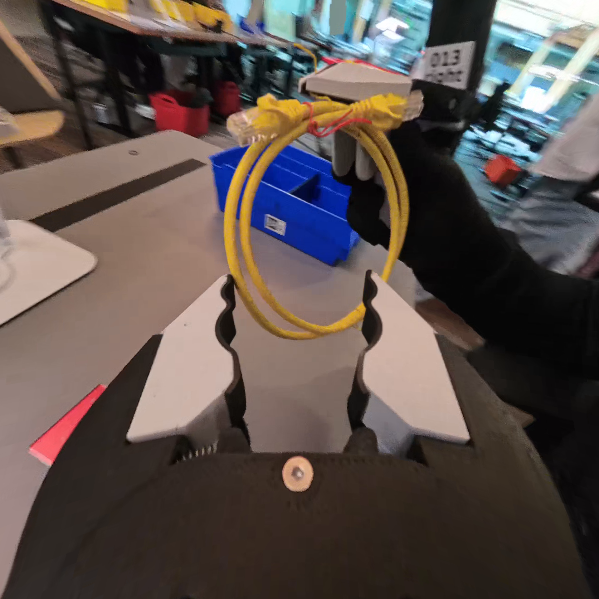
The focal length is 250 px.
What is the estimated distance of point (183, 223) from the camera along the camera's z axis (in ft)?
1.533

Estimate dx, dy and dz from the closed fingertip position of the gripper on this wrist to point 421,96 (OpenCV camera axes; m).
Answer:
(0.075, -0.109, 0.002)

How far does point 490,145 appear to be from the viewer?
4.660 m

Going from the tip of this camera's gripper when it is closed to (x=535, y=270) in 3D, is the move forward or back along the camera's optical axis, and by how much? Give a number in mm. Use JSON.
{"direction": "forward", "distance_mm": 137}

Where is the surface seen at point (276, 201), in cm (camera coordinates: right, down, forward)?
(-3.9, -17.1, 43.6)

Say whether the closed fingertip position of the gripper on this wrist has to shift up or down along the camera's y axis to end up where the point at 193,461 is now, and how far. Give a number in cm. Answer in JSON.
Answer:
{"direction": "down", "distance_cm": 4.8}

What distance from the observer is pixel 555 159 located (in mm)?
819

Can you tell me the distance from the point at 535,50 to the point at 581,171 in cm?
589.0

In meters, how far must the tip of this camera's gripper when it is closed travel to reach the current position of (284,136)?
0.071

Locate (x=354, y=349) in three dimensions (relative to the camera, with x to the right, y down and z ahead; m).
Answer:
(0.081, 0.074, 0.370)

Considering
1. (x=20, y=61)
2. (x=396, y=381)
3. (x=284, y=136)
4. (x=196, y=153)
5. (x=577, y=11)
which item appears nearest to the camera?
(x=396, y=381)

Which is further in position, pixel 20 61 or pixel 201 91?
pixel 201 91

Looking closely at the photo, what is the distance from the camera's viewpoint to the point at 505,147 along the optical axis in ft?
14.594

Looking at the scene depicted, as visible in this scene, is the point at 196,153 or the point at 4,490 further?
the point at 196,153

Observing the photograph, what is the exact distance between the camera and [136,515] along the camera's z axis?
0.044 meters

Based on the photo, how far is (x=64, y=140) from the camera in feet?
6.062

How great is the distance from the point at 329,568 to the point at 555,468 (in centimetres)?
31.4

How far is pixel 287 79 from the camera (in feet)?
12.549

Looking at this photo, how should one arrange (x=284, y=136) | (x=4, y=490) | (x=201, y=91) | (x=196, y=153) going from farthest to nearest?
1. (x=201, y=91)
2. (x=196, y=153)
3. (x=4, y=490)
4. (x=284, y=136)

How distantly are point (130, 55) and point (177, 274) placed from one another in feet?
8.521

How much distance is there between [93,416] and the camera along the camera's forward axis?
6.3 centimetres

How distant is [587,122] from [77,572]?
50.02 inches

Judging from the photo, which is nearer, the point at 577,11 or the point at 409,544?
the point at 409,544

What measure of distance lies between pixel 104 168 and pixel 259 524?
2.289 feet

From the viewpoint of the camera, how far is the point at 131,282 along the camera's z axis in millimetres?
357

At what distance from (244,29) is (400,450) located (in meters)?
4.117

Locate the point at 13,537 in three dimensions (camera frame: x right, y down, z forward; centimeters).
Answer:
(-21.3, 17.7, 18.7)
